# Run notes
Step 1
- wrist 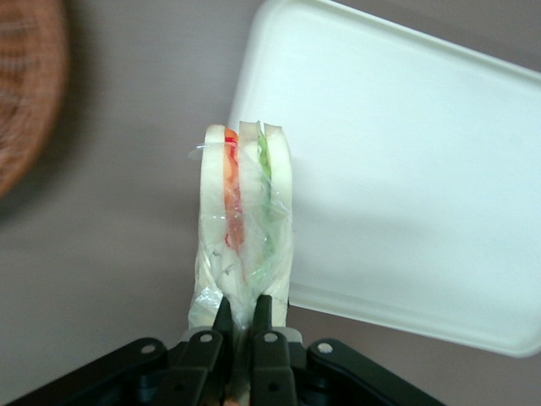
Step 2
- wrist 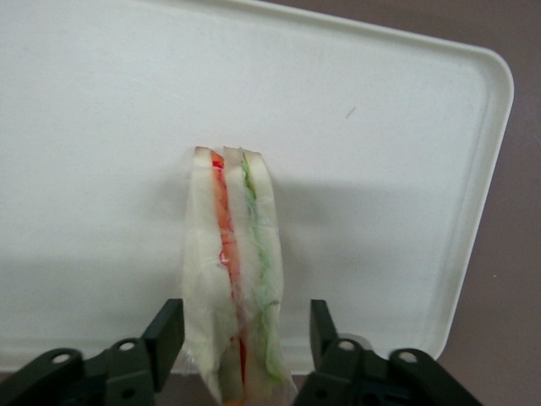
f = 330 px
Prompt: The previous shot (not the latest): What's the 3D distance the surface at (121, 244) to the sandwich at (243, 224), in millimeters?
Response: 202 mm

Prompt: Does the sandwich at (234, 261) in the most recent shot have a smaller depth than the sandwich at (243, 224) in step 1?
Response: No

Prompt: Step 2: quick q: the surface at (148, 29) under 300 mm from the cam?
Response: Yes

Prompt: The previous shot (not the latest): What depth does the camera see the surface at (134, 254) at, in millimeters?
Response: 309 mm

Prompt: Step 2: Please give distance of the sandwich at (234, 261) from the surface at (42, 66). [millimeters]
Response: 169 mm

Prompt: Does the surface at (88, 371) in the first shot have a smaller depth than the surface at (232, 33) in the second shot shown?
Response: Yes

